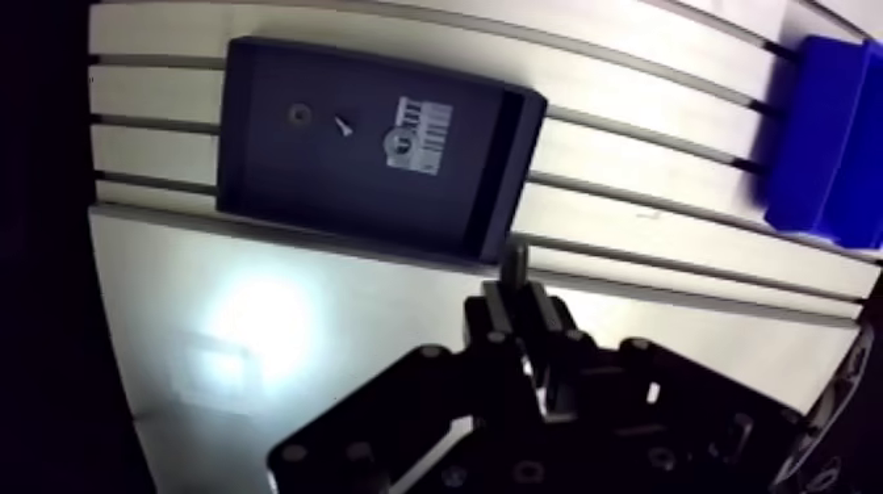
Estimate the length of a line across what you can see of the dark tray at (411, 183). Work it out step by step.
Physical span ≈ 12.8 cm
Edge pixels: (356, 235), (390, 59)
Span in the image = √((390 − 356)² + (235 − 59)²) = 179 px
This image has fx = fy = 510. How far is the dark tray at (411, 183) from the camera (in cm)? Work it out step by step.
Depth = focal length × physical span / span in the image = 510 × 12.8 / 179 = 36.5 cm
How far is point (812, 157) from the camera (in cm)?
29.1
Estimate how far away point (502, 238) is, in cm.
35.0
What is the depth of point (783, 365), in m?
0.429
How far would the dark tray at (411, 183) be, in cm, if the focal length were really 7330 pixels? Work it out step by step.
Depth = focal length × physical span / span in the image = 7330 × 12.8 / 179 = 524.2 cm
